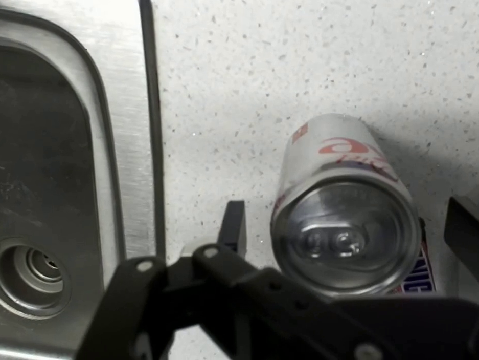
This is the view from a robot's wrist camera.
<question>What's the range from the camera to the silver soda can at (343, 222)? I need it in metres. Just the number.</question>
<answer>0.136</answer>
